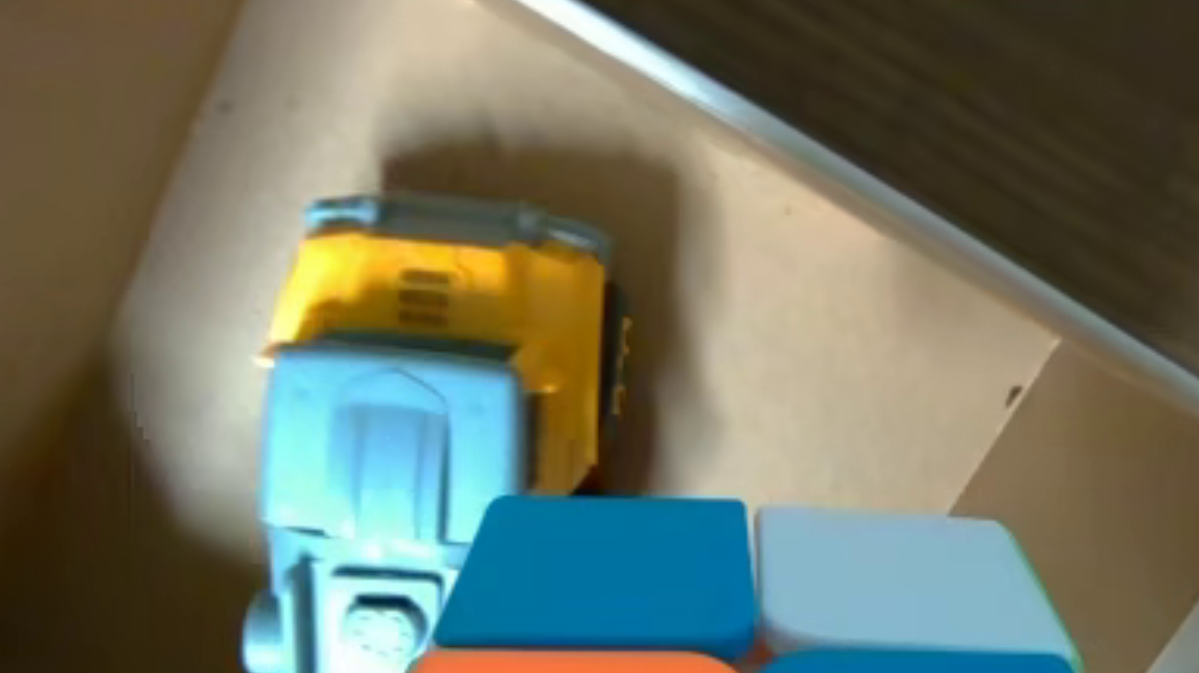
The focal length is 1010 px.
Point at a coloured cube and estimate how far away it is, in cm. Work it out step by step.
Pixel: (599, 574)
Edge pixels: (465, 568), (751, 581)
Apparent size = √((751 - 465)² + (581 - 568)²) = 286 px
Physical size ≈ 2.4 cm
Distance = focal length × physical size / apparent size = 1010 × 2.4 / 286 = 8.5 cm
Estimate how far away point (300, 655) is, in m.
0.16
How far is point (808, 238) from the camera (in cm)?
21.5
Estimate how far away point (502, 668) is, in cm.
7.5
